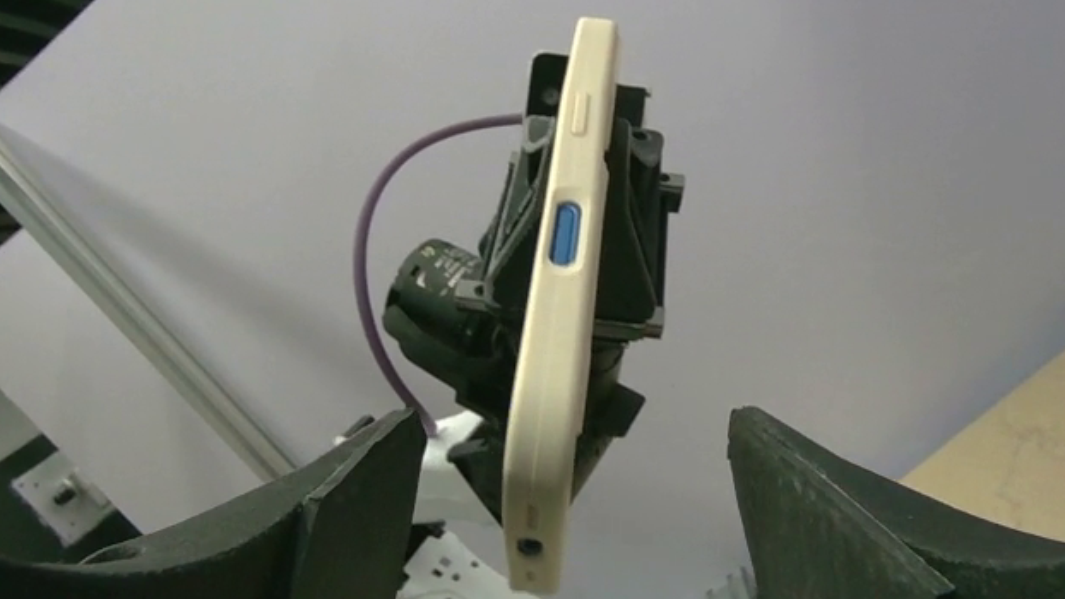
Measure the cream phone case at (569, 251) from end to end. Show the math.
Physical size ≈ 14.7 cm
Endpoints: (521, 589), (602, 20)
Apparent size = √((602 − 521)² + (589 − 20)²) = 575 px
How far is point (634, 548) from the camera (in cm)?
82.3
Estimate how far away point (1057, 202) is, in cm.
75.2
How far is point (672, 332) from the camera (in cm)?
78.8
